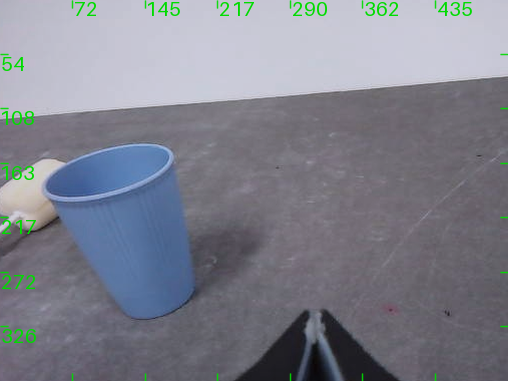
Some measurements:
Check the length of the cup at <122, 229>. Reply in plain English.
At full length, the cup at <122, 229> measures close to 0.118 m.
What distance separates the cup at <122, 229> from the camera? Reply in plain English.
The camera is separated from the cup at <122, 229> by 0.251 m.
